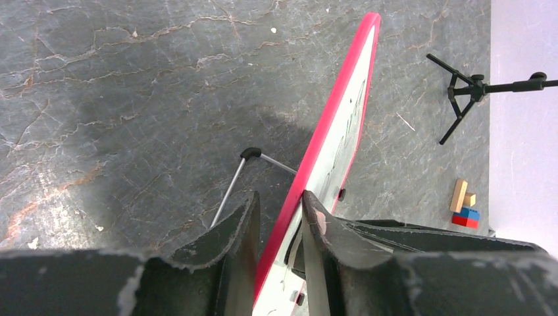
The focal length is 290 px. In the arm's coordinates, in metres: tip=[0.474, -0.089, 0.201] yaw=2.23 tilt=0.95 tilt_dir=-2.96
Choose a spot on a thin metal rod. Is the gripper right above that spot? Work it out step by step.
Thin metal rod: pixel (243, 161)
Going straight down, the gripper lands at: (187, 165)
Gap right in the image ≈ 0.067 m
Gap up in the image ≈ 0.001 m
Image right, in the arm's axes = (cos(yaw), sin(yaw)) = (cos(2.23), sin(2.23)) = (-0.612, 0.790)
Image up, in the arm's axes = (-sin(yaw), cos(yaw)) = (-0.790, -0.612)
Move = gap right × image right + gap up × image up = 0.067 × (-0.612, 0.790) + 0.001 × (-0.790, -0.612) = (-0.042, 0.052) m
New position = tip + move = (0.474, -0.089) + (-0.042, 0.052) = (0.432, -0.037) m
Length of the move = √((-0.042)² + 0.052²) = 0.067 m
Lined up (within 0.02 m)? 0.067 ≥ 0.02, so no
